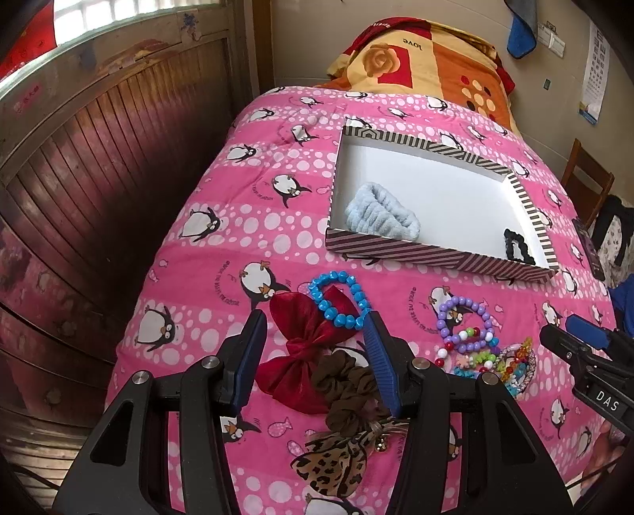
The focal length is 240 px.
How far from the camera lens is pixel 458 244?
0.857 feet

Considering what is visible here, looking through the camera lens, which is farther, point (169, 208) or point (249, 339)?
point (169, 208)

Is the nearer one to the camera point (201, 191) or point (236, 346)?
point (236, 346)

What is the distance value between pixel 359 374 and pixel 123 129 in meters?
0.432

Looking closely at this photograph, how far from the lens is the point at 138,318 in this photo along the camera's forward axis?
20.3cm

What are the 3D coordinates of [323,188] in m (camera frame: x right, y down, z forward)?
(0.012, -0.092, 0.307)

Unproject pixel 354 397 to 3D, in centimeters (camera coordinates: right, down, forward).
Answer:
(2.9, 9.8, 15.2)

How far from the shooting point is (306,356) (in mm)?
178

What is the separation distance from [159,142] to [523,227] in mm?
642

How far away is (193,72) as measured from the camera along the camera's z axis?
35.4 cm

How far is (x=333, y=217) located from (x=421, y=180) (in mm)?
170

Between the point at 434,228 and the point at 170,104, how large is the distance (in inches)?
19.30

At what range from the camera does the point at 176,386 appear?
66 millimetres

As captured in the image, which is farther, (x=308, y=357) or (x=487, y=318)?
(x=487, y=318)

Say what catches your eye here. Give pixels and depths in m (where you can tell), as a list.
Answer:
- striped box (396, 248): 0.228 m
- leopard-print bow (333, 464): 0.125 m
- pale blue fluffy band (380, 212)
- brown scrunchie (349, 392): 0.157 m
- wooden wall panel (99, 159)
- black scrunchie (519, 246): 0.260 m

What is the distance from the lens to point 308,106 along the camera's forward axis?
424mm

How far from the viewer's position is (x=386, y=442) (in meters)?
0.146

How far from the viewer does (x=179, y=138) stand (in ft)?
1.309
